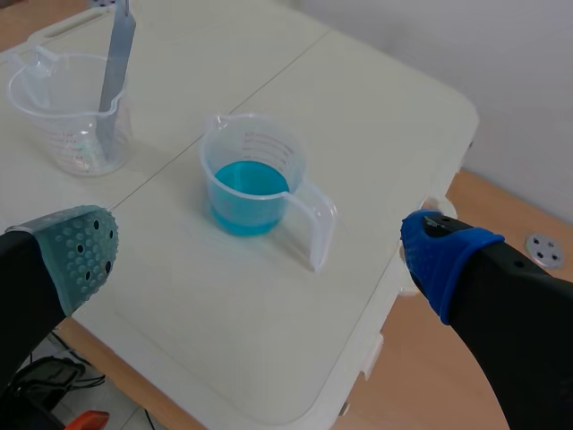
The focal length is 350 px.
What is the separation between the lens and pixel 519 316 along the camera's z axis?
0.070 meters

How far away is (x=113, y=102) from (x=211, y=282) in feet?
0.589

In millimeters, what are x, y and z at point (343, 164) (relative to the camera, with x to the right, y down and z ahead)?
(61, -58, 421)

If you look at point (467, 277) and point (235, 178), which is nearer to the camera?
point (467, 277)

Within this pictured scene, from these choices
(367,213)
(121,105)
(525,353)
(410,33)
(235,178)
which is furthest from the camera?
(410,33)

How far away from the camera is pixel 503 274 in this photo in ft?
0.245

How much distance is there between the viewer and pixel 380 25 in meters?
0.655

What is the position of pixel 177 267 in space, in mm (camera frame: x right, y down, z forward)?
(-107, 51, 326)

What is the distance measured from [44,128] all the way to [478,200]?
0.772 metres

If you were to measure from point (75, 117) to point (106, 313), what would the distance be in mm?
166

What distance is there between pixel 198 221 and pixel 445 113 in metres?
0.377

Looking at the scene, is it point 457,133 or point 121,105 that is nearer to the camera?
point 121,105

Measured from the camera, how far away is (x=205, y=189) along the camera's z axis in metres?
0.374

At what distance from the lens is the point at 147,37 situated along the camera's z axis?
0.483 metres

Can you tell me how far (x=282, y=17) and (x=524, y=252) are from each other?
2.113ft

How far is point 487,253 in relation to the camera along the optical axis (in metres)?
0.080

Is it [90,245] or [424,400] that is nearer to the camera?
[90,245]

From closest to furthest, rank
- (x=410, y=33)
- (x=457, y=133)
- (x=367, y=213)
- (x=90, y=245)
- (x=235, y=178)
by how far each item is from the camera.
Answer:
(x=90, y=245) → (x=235, y=178) → (x=367, y=213) → (x=457, y=133) → (x=410, y=33)

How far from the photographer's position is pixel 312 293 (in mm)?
333

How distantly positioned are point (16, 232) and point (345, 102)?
447mm

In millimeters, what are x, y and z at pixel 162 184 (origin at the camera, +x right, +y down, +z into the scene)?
(-137, -30, 368)

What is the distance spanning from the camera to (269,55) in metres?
0.503

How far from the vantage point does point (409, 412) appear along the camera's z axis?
19.66 inches
